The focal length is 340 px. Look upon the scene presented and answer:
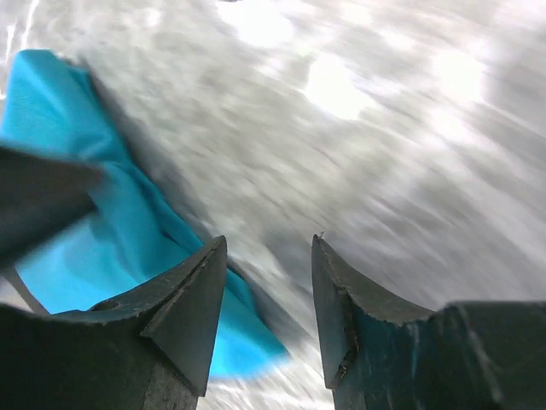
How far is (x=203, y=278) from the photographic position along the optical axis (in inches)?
4.21

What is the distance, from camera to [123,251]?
0.183 m

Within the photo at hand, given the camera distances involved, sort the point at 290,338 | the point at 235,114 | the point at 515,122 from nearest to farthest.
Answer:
the point at 515,122
the point at 235,114
the point at 290,338

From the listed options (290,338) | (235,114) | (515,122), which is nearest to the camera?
(515,122)

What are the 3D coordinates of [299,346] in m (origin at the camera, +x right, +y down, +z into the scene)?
(0.012, 0.083, 0.193)

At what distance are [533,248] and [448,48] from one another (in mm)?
69

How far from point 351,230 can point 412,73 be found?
6.5 cm

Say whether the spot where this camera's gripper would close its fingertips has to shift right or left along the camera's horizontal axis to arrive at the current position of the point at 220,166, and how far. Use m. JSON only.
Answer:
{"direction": "left", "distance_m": 0.024}

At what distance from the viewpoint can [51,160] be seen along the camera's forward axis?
14.8 centimetres

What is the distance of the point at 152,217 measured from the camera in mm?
191

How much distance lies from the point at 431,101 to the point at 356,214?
5.2cm

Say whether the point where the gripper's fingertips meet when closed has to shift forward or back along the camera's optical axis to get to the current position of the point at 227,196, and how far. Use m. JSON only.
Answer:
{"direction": "forward", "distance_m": 0.025}

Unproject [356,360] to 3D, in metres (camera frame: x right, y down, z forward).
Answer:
(0.014, 0.029, 0.061)

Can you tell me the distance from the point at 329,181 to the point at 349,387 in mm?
84

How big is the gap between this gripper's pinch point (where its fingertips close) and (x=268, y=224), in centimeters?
2.0

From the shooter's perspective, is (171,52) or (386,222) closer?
(386,222)

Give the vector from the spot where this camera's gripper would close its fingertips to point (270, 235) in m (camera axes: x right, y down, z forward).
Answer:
(0.001, -0.002, 0.020)

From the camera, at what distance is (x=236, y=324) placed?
167 millimetres

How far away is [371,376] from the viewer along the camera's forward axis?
0.060m

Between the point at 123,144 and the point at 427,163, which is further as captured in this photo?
the point at 123,144

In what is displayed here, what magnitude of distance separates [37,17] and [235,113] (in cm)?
15.4

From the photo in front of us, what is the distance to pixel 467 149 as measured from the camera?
0.106m

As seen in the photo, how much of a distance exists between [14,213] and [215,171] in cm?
8.6

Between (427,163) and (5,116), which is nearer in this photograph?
(427,163)

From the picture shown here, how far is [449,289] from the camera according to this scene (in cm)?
12.9

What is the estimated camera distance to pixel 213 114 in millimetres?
157

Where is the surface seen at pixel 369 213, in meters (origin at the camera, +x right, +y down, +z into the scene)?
(0.036, 0.004, 0.134)
